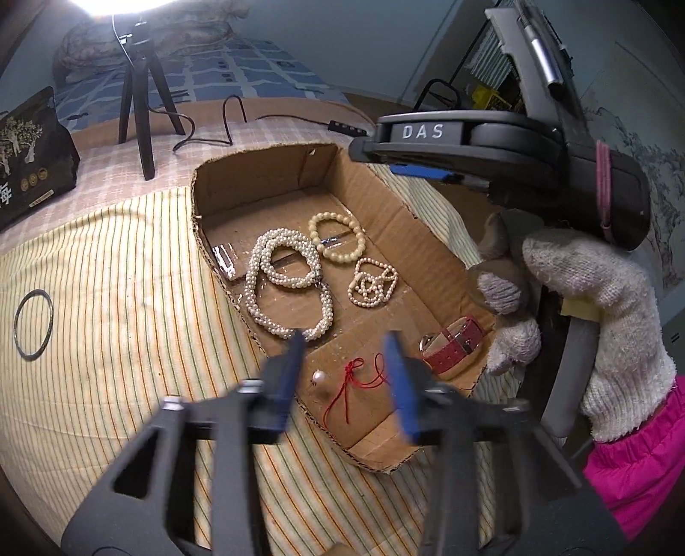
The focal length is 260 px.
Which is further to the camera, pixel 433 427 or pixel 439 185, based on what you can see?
pixel 439 185

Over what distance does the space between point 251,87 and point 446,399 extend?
68.7 cm

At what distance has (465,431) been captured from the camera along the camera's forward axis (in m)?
0.055

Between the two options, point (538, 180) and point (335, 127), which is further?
point (335, 127)

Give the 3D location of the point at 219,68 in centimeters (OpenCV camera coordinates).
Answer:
(-36.8, -60.1, 54.9)

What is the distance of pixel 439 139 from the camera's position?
0.284ft

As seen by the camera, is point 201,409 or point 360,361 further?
point 360,361

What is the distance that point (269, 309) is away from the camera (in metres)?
0.203

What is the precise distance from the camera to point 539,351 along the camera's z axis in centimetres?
9.3

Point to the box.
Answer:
(377, 201)

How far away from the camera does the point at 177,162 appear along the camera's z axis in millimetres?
269

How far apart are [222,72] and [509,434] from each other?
34.05 inches

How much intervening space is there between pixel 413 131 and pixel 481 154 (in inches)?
1.27

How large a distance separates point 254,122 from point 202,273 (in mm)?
291

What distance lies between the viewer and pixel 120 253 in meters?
0.180

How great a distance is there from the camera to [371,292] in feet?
0.803

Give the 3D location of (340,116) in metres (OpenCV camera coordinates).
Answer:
(-0.006, -0.316, 0.476)

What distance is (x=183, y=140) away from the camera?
29.0 cm
